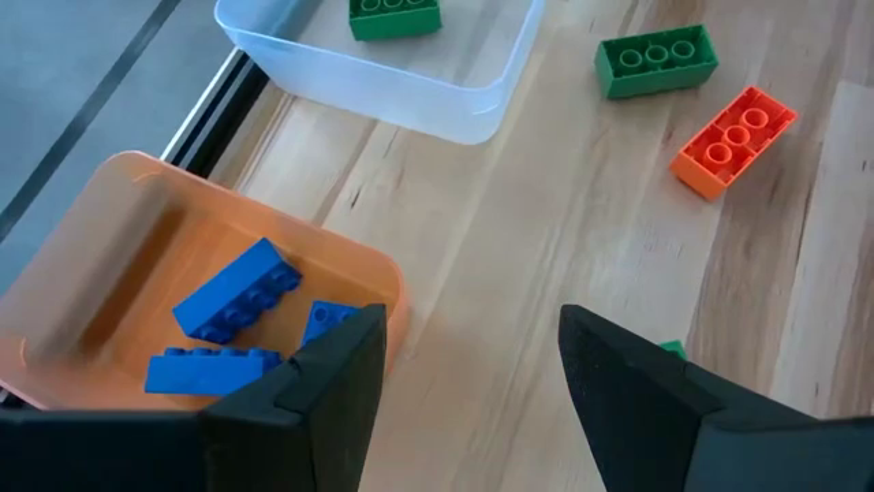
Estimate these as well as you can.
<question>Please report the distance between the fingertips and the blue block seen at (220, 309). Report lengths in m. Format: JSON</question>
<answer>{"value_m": 0.180}</answer>
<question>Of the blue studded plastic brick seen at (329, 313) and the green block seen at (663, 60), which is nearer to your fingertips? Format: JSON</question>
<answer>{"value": "blue studded plastic brick"}</answer>
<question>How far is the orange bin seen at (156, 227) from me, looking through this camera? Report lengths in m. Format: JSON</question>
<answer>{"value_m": 0.280}</answer>
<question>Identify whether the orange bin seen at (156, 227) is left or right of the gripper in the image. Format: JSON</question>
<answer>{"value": "left"}</answer>
